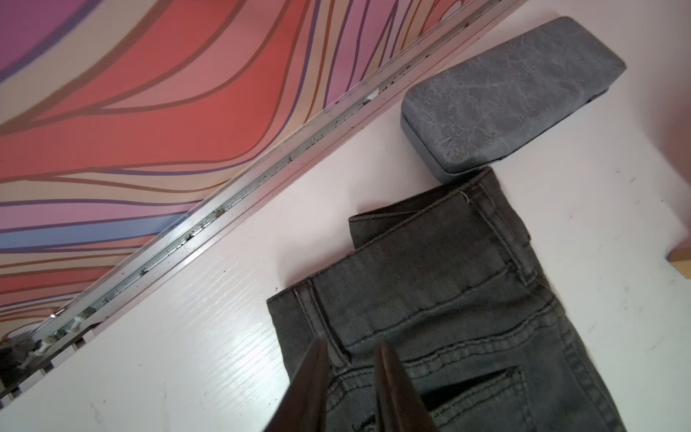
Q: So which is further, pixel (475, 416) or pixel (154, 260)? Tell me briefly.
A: Of pixel (475, 416) and pixel (154, 260), the camera is farther from pixel (154, 260).
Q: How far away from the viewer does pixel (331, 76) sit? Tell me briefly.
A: The distance between the lens and pixel (331, 76) is 0.212 metres.
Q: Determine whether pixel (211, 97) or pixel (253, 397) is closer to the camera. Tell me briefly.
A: Between pixel (211, 97) and pixel (253, 397), the one closer to the camera is pixel (211, 97).
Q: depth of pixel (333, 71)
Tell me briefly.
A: The distance from the camera to pixel (333, 71) is 0.210 metres.
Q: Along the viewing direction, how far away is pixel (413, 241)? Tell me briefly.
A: Looking through the camera, pixel (413, 241) is about 0.179 metres away.
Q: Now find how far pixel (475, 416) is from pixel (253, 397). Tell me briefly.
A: From pixel (253, 397) to pixel (475, 416) it is 0.158 metres.
